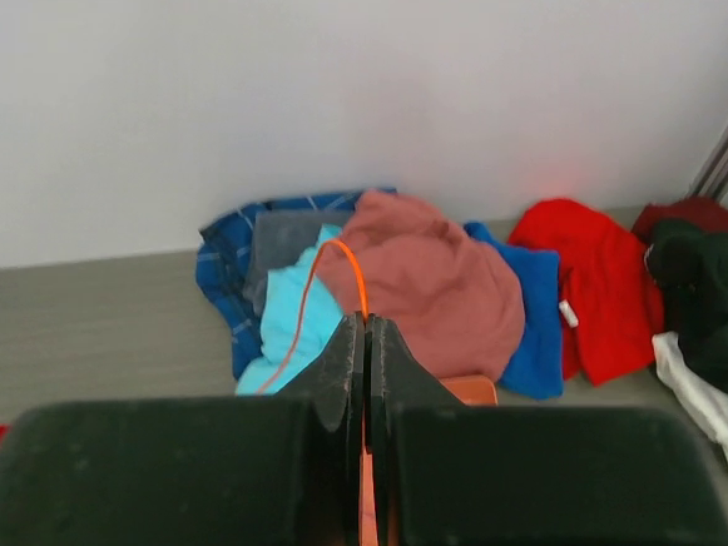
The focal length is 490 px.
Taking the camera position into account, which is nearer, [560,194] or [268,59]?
[268,59]

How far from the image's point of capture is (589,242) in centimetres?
58.0

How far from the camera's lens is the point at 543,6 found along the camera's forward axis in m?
0.44

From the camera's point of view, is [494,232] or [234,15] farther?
[494,232]

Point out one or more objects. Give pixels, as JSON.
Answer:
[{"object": "thin orange cable", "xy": [362, 287]}]

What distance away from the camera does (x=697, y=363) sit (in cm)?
42.9

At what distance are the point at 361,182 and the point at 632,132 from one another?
32.7cm

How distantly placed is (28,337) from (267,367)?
0.35 m

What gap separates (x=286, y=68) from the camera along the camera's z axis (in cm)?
48.4

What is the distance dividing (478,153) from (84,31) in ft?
1.37

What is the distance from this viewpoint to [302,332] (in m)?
0.52

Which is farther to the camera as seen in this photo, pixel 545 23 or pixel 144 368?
pixel 144 368

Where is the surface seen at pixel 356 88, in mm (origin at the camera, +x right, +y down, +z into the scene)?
(-8, -190, 504)

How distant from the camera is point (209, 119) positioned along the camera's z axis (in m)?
0.53

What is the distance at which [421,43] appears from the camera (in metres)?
0.47

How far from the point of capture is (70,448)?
3.3 centimetres

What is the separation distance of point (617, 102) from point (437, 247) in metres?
0.26

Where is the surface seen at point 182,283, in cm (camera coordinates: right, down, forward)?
(-24.3, 1.4, 66.4)
